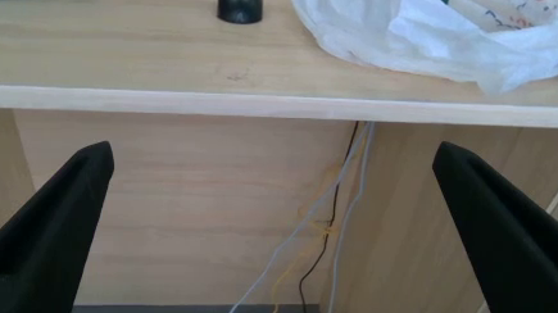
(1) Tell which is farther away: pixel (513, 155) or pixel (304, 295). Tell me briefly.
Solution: Pixel (304, 295) lies farther out.
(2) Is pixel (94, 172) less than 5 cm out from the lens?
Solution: No
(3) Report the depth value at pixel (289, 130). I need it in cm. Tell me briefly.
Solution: It's about 89.5 cm away.
